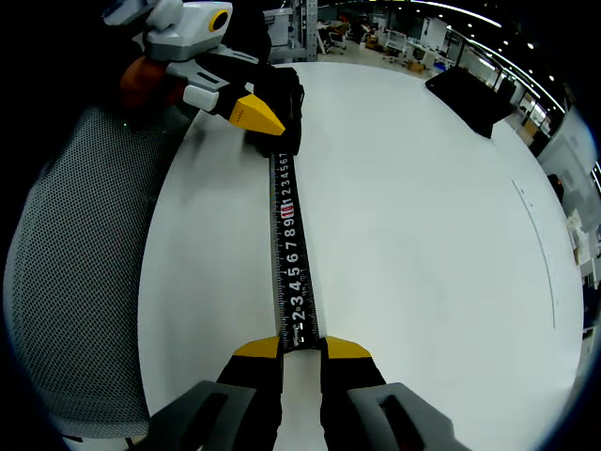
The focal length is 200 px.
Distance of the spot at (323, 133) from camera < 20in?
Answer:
Yes.
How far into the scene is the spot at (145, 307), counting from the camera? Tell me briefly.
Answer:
In camera coordinates, the spot at (145, 307) has a depth of 13.2cm.
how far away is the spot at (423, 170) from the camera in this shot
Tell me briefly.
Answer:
Measured from the camera, the spot at (423, 170) is 18.7cm away.
